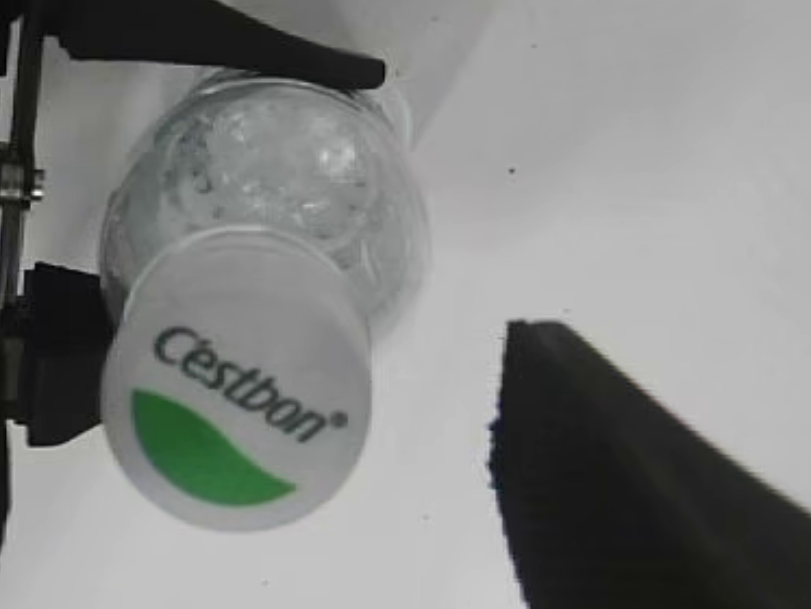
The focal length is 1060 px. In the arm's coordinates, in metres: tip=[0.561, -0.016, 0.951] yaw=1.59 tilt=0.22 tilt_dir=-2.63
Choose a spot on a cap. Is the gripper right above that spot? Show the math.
Cap: pixel (235, 405)
Spot straight below the gripper: (256, 406)
Offset right in the image ≈ -0.002 m
Offset up in the image ≈ 0.001 m
Image right, in the arm's axes = (cos(yaw), sin(yaw)) = (cos(1.59), sin(1.59)) = (-0.019, 1.000)
Image up, in the arm's axes = (-sin(yaw), cos(yaw)) = (-1.000, -0.019)
Move = offset right * image right + offset up * image up = -0.002 * (-0.019, 1.000) + 0.001 * (-1.000, -0.019) = (-0.001, -0.002) m
Target = tip + move = (0.561, -0.016) + (-0.001, -0.002) = (0.560, -0.018) m
Distance to move = sqrt((-0.001)^2 + (-0.002)^2) = 0.002 m
Lined up (within 0.02 m)? 0.002 < 0.02, so yes
